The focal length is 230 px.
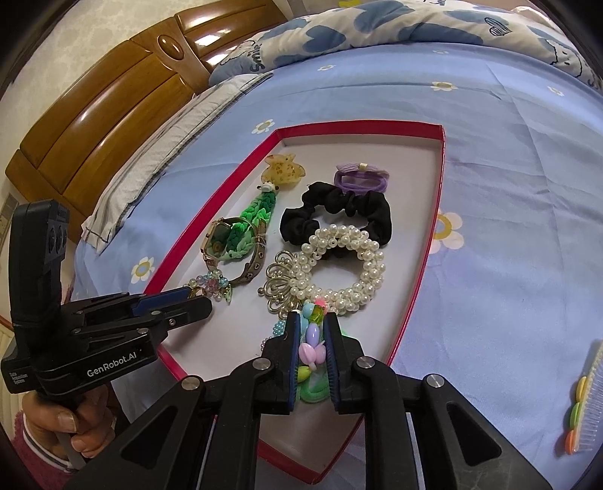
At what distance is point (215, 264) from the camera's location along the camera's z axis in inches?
7.91

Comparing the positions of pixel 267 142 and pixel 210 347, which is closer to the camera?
pixel 210 347

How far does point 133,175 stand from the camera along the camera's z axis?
43.3cm

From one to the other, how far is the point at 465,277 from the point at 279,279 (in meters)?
0.128

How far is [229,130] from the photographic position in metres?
0.425

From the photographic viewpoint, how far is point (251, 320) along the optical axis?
0.161 meters

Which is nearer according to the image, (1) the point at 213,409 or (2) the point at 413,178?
(1) the point at 213,409

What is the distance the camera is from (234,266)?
197 mm

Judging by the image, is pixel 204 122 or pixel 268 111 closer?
pixel 268 111

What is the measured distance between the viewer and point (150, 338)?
104 millimetres

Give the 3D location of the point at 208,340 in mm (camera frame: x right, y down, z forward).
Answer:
(-77, 65, 165)

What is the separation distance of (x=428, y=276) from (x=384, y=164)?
123mm

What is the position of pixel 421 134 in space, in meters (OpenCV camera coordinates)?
(0.116, -0.126, 0.189)

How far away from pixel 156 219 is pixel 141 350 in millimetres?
312

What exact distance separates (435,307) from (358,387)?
81mm

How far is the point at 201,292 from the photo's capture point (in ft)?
0.617

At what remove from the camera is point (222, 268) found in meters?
0.202
